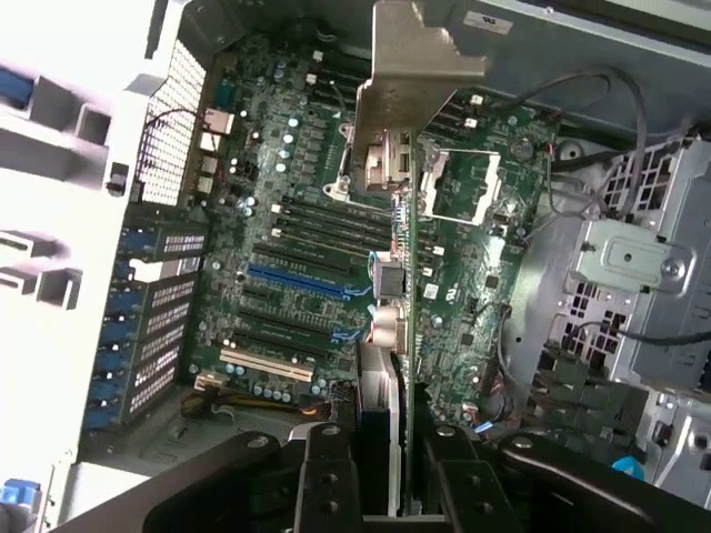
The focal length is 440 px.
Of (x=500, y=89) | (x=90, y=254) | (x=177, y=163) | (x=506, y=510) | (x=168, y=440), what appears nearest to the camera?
(x=506, y=510)

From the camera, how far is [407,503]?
11.5 cm

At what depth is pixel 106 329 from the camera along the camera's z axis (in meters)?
0.278

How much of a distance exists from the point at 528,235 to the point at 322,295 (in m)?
0.196

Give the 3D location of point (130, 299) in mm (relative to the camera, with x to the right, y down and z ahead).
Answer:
(-149, 18, 288)

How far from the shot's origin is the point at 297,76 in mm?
388

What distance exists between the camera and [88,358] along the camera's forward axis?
256 millimetres

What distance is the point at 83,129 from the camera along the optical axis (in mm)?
370

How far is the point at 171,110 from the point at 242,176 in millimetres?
111

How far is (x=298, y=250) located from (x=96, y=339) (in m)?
0.186

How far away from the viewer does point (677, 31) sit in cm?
24.9

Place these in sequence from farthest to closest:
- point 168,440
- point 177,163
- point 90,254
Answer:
point 177,163 > point 168,440 > point 90,254

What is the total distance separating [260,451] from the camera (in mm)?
97

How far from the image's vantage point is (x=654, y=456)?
329 millimetres

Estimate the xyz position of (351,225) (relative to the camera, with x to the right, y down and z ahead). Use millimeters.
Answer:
(-3, -42, 399)

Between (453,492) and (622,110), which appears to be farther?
(622,110)

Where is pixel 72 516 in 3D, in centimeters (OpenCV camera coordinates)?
(-17.5, 15.2, 26.9)

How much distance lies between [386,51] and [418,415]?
0.092 metres

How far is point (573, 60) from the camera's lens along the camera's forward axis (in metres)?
0.297

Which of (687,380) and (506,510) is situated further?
(687,380)

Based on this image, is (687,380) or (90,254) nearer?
(90,254)

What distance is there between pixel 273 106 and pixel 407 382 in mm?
333

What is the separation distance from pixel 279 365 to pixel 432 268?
16.4 cm
